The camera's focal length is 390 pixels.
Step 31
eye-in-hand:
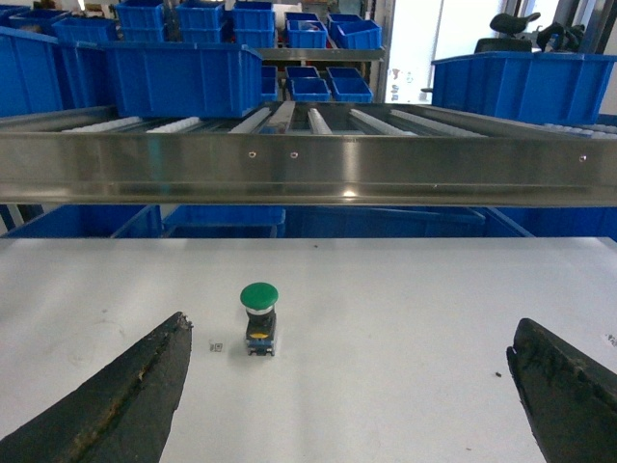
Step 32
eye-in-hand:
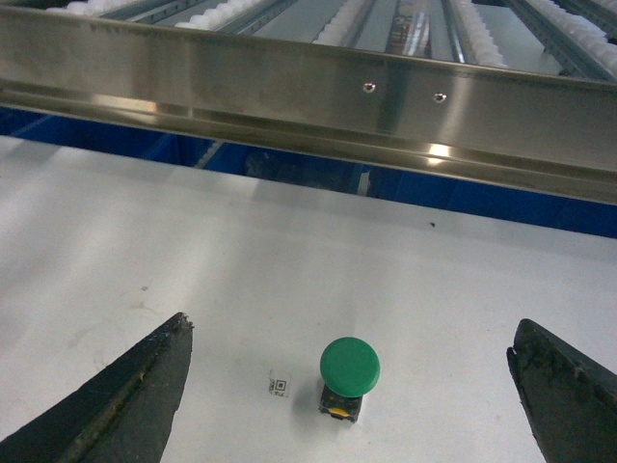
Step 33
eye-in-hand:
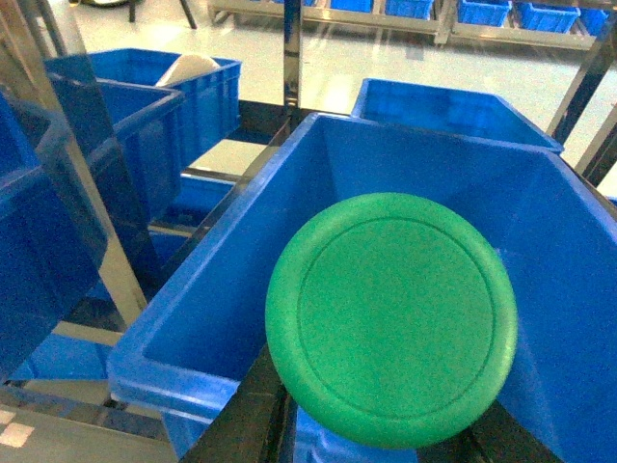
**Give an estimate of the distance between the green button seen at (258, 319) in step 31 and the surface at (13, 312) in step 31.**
About 31.6 centimeters.

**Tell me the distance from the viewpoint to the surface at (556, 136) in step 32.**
About 30.8 centimeters.

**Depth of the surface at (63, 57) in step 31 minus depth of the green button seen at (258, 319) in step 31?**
49.3 centimeters farther.

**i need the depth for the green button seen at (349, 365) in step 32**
It's 24.3 centimeters away.

